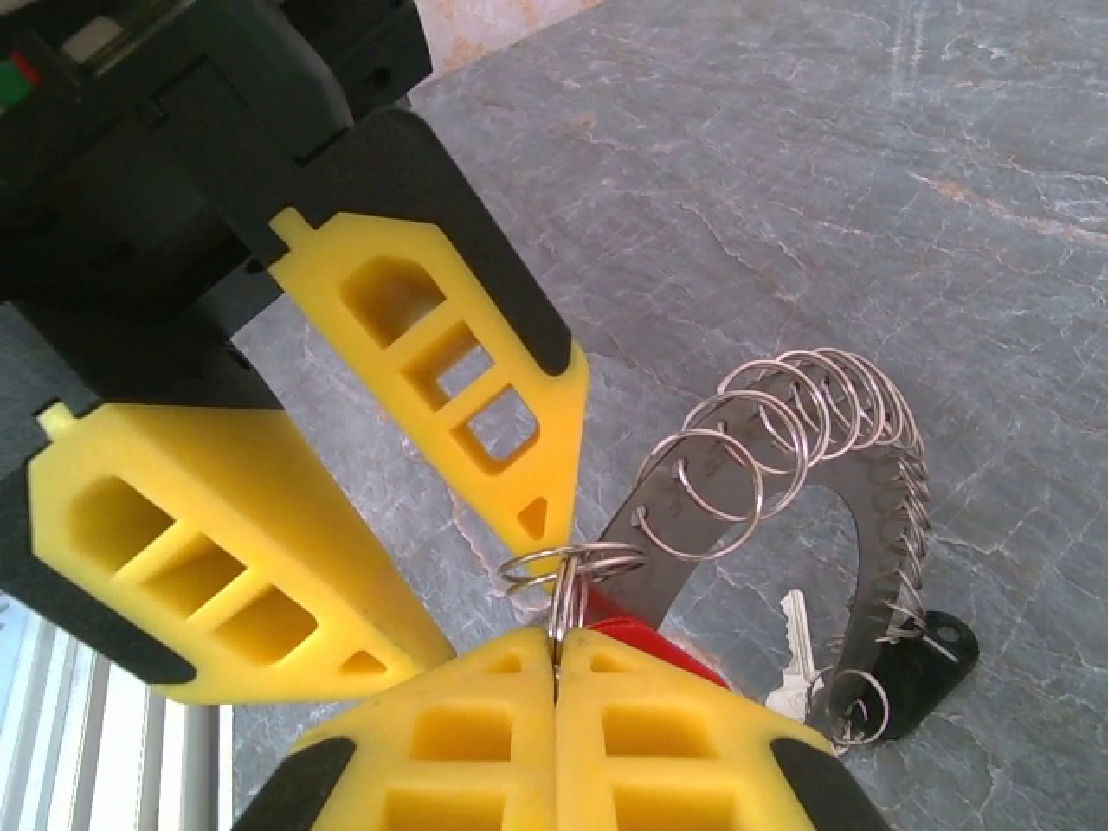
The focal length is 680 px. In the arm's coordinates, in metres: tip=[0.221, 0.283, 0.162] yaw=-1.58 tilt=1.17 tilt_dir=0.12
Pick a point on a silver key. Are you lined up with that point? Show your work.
Silver key: at (797, 643)
Spot straight below the gripper: (696, 829)
Gap right in the picture ≈ 0.041 m
Gap up in the picture ≈ 0.051 m
Picture right, in the arm's axes = (cos(yaw), sin(yaw)) = (cos(-1.58), sin(-1.58)) = (-0.009, -1.000)
Picture up, in the arm's axes = (-sin(yaw), cos(yaw)) = (1.000, -0.009)
Move = gap right × picture right + gap up × picture up = 0.041 × (-0.009, -1.000) + 0.051 × (1.000, -0.009) = (0.051, -0.041) m
Target = tip + move = (0.221, 0.283) + (0.051, -0.041) = (0.272, 0.242) m
Distance to move = √(0.051² + (-0.041)²) = 0.065 m
Lined up (within 0.02 m)? 0.065 ≥ 0.02, so no
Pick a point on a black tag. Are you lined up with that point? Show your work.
Black tag: at (923, 658)
Spot straight below the gripper: (696, 829)
Gap right in the picture ≈ 0.074 m
Gap up in the picture ≈ 0.039 m
Picture right, in the arm's axes = (cos(yaw), sin(yaw)) = (cos(-1.58), sin(-1.58)) = (-0.009, -1.000)
Picture up, in the arm's axes = (-sin(yaw), cos(yaw)) = (1.000, -0.009)
Move = gap right × picture right + gap up × picture up = 0.074 × (-0.009, -1.000) + 0.039 × (1.000, -0.009) = (0.038, -0.074) m
Target = tip + move = (0.221, 0.283) + (0.038, -0.074) = (0.259, 0.209) m
Distance to move = √(0.038² + (-0.074)²) = 0.083 m
Lined up (within 0.02 m)? 0.083 ≥ 0.02, so no
